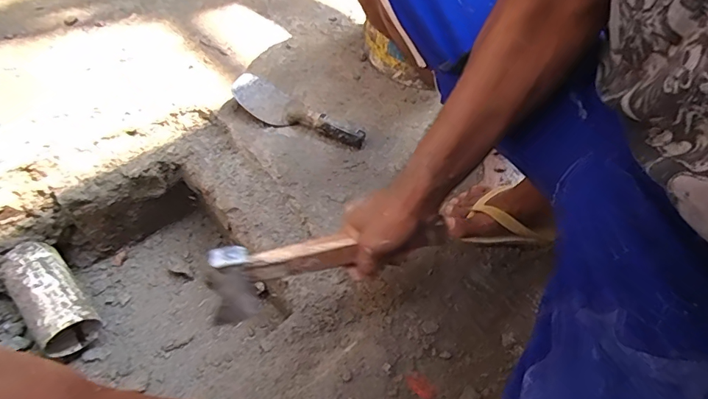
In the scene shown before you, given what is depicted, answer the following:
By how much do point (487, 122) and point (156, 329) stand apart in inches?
27.10

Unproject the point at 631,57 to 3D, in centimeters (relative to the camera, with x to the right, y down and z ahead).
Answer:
(18.9, -9.7, 30.3)

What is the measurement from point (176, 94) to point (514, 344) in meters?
0.727

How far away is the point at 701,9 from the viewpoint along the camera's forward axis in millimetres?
230

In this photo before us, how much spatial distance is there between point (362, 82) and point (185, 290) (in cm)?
54.1

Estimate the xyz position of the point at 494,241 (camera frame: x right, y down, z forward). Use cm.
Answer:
(21.0, 6.3, 66.6)

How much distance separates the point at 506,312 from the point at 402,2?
42.1cm

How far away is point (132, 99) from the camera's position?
2.735 feet

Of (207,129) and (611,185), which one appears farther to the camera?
(207,129)

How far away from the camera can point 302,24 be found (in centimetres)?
101.9

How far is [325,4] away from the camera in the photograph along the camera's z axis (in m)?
1.089

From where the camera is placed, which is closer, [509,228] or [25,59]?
[509,228]

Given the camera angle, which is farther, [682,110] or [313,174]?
[313,174]

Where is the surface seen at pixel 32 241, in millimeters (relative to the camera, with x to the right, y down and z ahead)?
(-541, 70, 750)

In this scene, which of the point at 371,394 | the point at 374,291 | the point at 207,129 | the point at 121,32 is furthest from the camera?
the point at 121,32

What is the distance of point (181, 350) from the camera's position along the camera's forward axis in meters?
0.788

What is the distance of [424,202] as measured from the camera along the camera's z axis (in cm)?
44.7

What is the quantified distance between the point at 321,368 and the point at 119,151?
52.6 centimetres

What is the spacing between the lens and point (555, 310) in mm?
311

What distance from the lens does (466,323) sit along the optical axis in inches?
23.51

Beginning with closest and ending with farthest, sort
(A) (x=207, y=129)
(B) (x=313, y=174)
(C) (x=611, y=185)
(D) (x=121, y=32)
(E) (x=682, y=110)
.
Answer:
(E) (x=682, y=110) → (C) (x=611, y=185) → (B) (x=313, y=174) → (A) (x=207, y=129) → (D) (x=121, y=32)

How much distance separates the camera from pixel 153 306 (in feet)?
2.734

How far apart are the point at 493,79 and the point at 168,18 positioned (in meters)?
0.882
